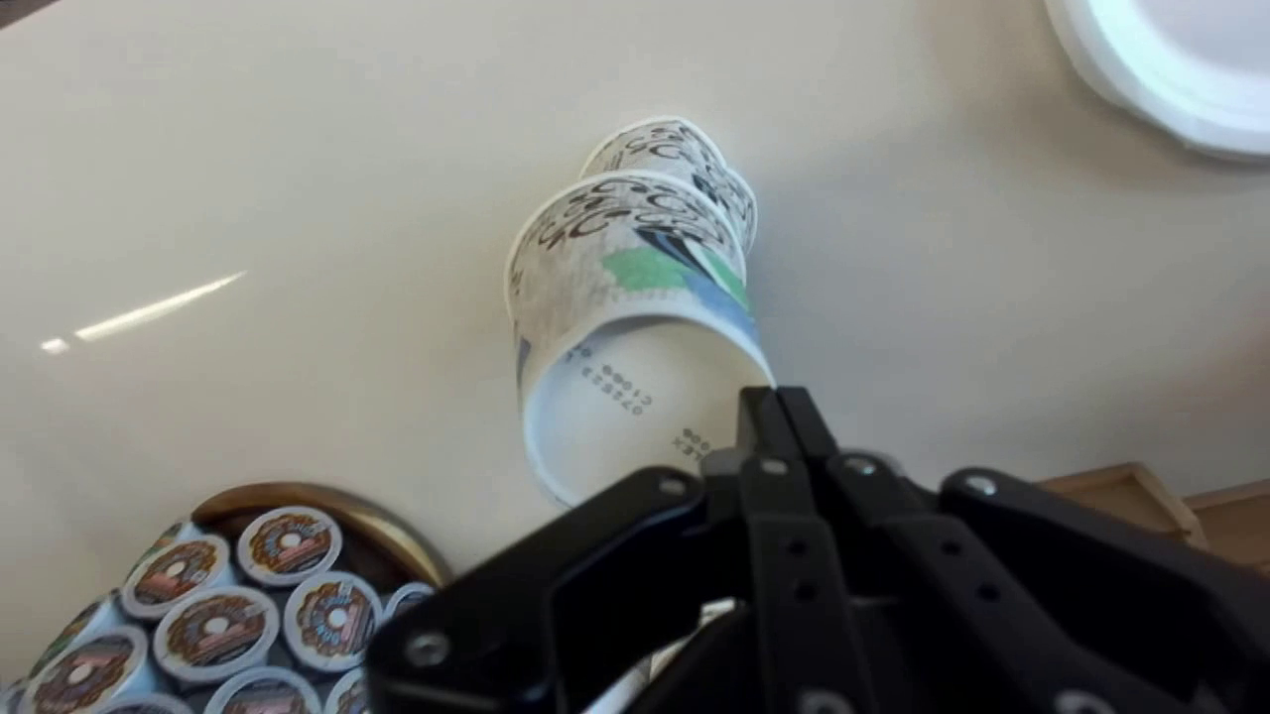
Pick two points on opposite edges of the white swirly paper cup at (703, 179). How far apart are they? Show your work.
True size ≈ 7.3 cm
Endpoints: (609, 137), (756, 204)
Size in pixels = sqrt((756 - 609)^2 + (204 - 137)^2) = 162 px
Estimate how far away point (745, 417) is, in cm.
15.4
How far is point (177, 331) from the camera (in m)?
0.40
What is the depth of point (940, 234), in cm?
33.9
